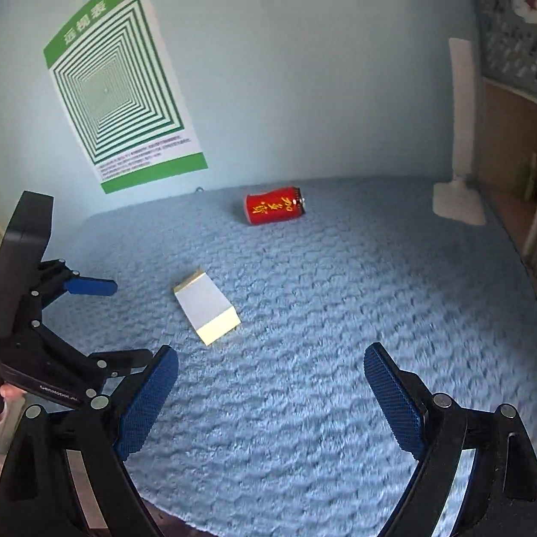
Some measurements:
Input: If the image were flipped so that up becomes down, which side of the can located at [275, 204] would the green-and-white striped poster located at [122, 86] be on, right or left?
Output: left
Input: Which side border of the image, left or right, has less space between it and the green-and-white striped poster located at [122, 86]?
Output: left
